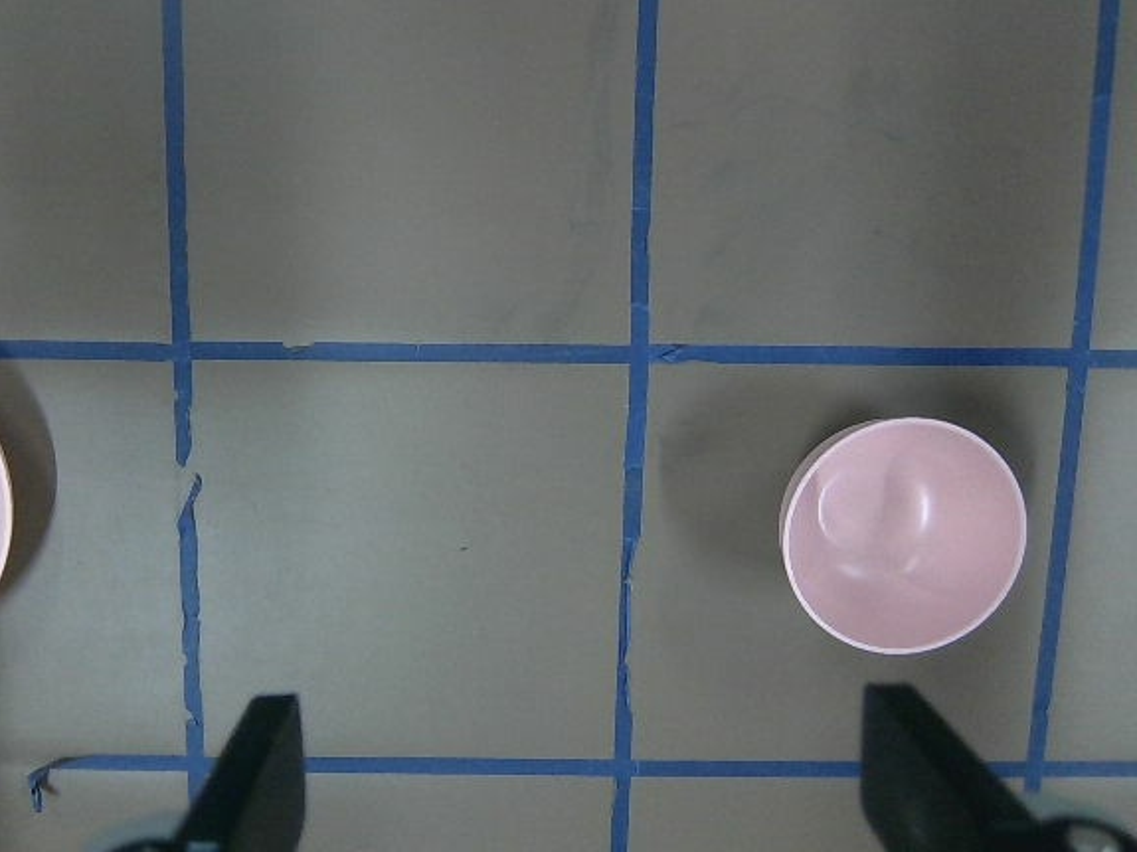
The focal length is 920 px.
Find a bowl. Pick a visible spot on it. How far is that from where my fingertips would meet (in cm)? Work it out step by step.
Where the fingertips would meet: at (576, 711), depth ≈ 16.0 cm
Bowl: at (902, 511), depth ≈ 50.1 cm
Forward = object depth − fingertip depth = 50.1 − 16.0 = 34.1 cm
Right of the fingertips ≈ 20.4 cm
Down from the fingertips ≈ 1.3 cm
Total distance = √(forward² + right² + down²) = √(34.1² + 20.4² + 1.3²) = 39.8 cm
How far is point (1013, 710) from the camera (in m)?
0.522
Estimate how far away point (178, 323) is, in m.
0.488
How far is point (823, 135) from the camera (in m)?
0.477
